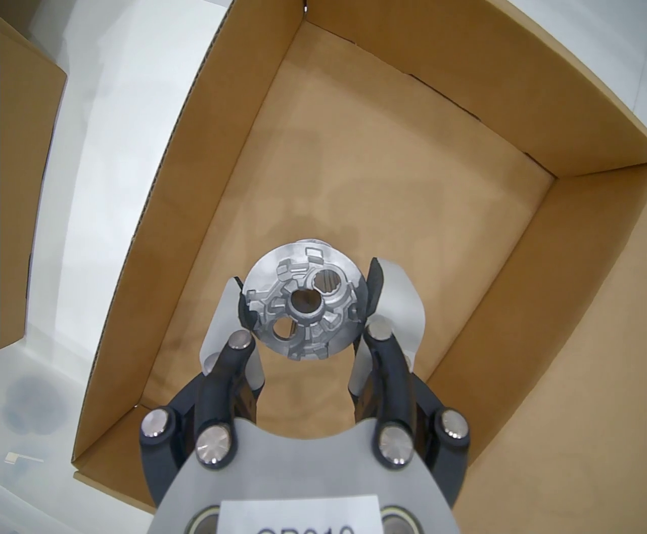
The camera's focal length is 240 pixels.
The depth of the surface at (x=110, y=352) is 0.124 m.
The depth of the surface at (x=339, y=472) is 0.051 m.
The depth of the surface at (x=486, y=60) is 0.109 m.
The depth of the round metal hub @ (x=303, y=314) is 0.106 m.
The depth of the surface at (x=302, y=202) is 0.166 m.
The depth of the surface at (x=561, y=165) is 0.149 m.
